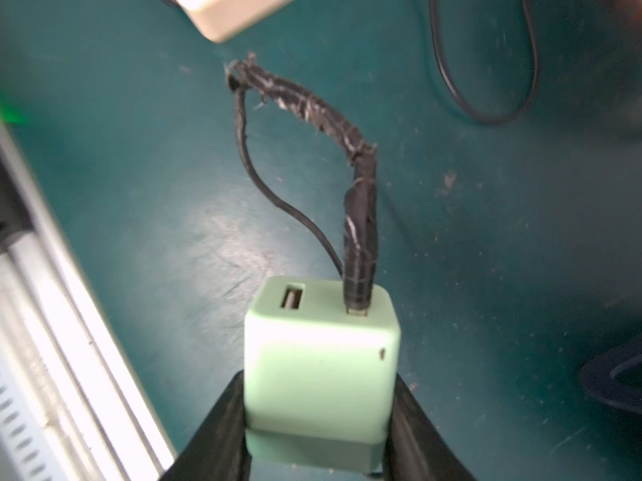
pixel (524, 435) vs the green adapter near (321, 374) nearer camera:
the green adapter near (321, 374)
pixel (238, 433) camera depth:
0.08m
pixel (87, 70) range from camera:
0.19m
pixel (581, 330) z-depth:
0.17m
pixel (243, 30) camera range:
0.18m
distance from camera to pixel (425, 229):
0.18m
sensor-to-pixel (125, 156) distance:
0.19m
